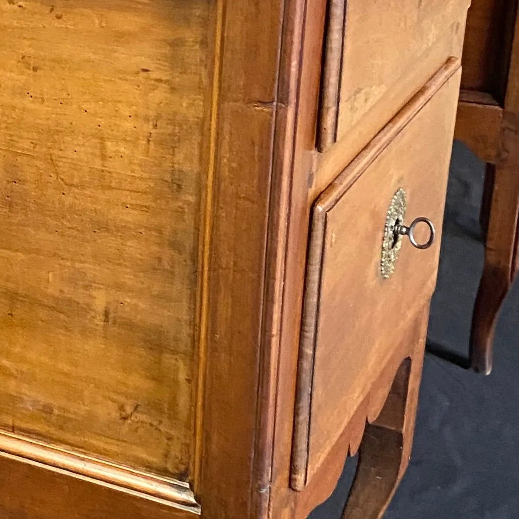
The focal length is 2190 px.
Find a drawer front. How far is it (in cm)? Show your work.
Pixel: (370, 269)
Opposite edges: (296, 485), (451, 59)
Size in the image = √((451 − 296)² + (485 − 59)²) = 453 px
Actual size ≈ 37.1 cm
Depth = focal length × actual size / size in the image = 2190 × 37.1 / 453 = 179.4 cm
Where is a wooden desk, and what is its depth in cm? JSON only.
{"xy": [61, 104], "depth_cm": 163.6}
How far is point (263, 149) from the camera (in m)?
1.558
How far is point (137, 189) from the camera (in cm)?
163.4
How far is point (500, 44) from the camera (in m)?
2.564
